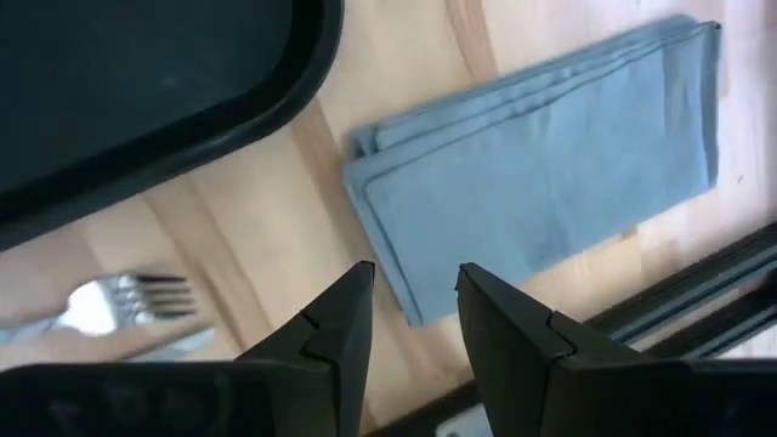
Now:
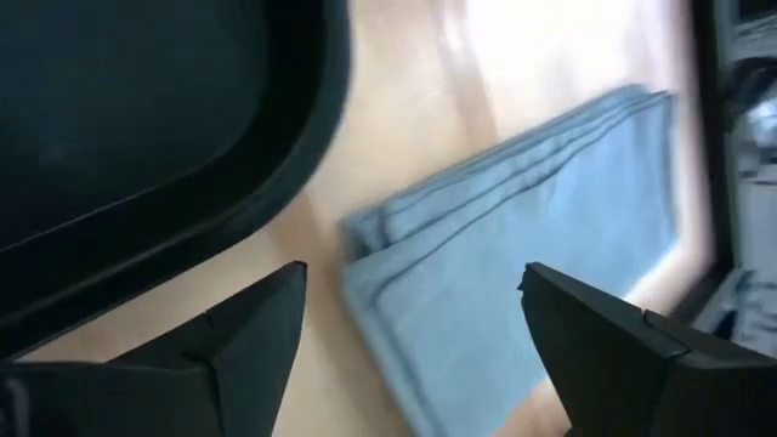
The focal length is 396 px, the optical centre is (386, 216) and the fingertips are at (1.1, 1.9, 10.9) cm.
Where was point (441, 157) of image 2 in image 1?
[438, 86]
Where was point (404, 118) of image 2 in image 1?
[405, 54]
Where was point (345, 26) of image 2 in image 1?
out of view
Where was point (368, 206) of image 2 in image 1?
[369, 122]
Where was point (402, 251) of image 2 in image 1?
[388, 157]
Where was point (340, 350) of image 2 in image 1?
[343, 224]
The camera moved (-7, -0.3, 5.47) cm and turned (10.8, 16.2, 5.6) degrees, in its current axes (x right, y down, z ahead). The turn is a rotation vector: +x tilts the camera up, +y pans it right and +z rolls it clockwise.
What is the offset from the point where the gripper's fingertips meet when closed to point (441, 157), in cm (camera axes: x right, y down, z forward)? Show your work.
In image 1: (438, 86)
Lens distortion: small
With the camera's turn undone = (438, 86) rotated by (-10.8, -16.2, -5.6) degrees = (316, 166)
Shift in x = 316 − 441 = -125 px
Pixels from centre = 316 − 386 = -70 px
Depth = (focal length × move right − pixels from centre × move ahead) ÷ shift = (396 × (-7) − (-70) × 5.47) ÷ (-125) = (-2772 − (-382.9)) ÷ (-125) = -2389.1 ÷ (-125) = 19.1 cm
Right of the camera = (x − centre x) × depth ÷ focal length = (441 − 386) × 19.1 ÷ 396 = 2.7 cm
Down from the camera = (y − centre y) × depth ÷ focal length = (157 − 216) × 19.1 ÷ 396 = -2.8 cm
Offset = (right, down, depth) − fingertips = (2.7, -2.8, 19.1) − (1.1, 1.9, 10.9) = (1.6, -4.7, 8.2) cm
Between the fingers? no
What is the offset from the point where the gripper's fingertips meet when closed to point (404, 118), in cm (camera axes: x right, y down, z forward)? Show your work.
In image 1: (405, 54)
Lens distortion: small
With the camera's turn undone = (405, 54) rotated by (-10.8, -16.2, -5.6) degrees = (281, 137)
Shift in x = 281 − 404 = -123 px
Pixels from centre = 281 − 386 = -105 px
Depth = (focal length × move right − pixels from centre × move ahead) ÷ shift = (396 × (-7) − (-105) × 5.47) ÷ (-123) = (-2772 − (-574.35)) ÷ (-123) = -2197.65 ÷ (-123) = 17.9 cm
Right of the camera = (x − centre x) × depth ÷ focal length = (404 − 386) × 17.9 ÷ 396 = 0.8 cm
Down from the camera = (y − centre y) × depth ÷ focal length = (118 − 216) × 17.9 ÷ 396 = -4.4 cm
Offset = (right, down, depth) − fingertips = (0.8, -4.4, 17.9) − (1.1, 1.9, 10.9) = (-0.3, -6.3, 7.0) cm
Between the fingers? no
